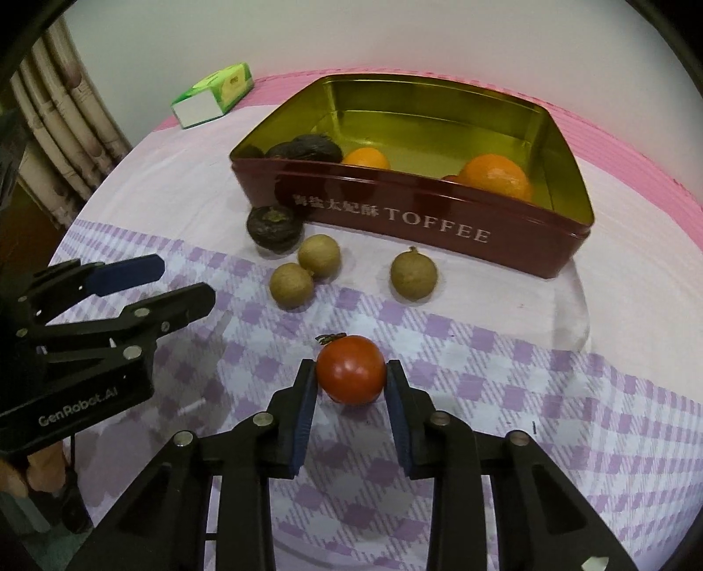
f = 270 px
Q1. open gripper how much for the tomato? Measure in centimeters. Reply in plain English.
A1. The breadth of the tomato is about 3.0cm.

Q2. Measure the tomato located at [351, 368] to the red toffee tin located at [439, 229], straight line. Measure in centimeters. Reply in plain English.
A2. Straight-line distance, the tomato to the red toffee tin: 9.1cm.

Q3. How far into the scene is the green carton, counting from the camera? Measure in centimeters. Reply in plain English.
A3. The estimated depth of the green carton from the camera is 28.7cm.

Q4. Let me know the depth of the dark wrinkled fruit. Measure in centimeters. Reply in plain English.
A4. From the viewpoint of this photo, the dark wrinkled fruit is 15.4cm away.

